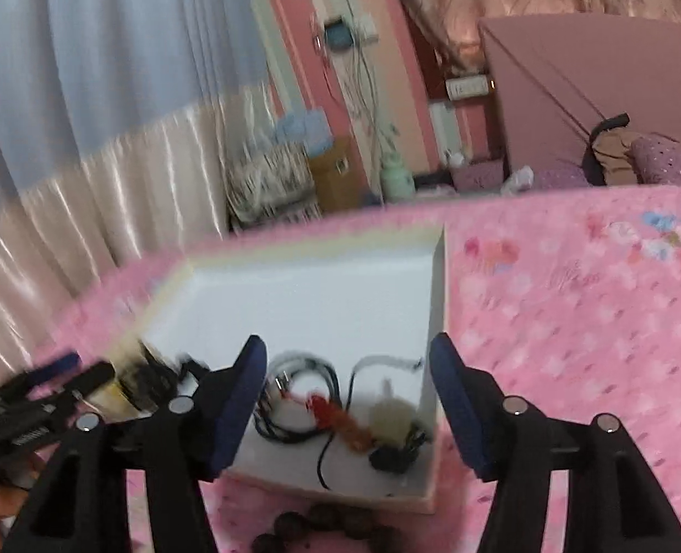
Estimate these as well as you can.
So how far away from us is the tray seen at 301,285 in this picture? The tray seen at 301,285 sits about 13.9 inches away.
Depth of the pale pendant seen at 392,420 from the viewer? About 7.9 inches.
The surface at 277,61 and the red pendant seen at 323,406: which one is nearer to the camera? Going with the red pendant seen at 323,406.
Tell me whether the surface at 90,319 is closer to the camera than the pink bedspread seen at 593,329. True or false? false
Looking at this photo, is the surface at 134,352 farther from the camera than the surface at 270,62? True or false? false
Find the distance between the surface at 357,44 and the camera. Maybe 37.2 inches.
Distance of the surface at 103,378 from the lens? The depth is 7.4 inches.
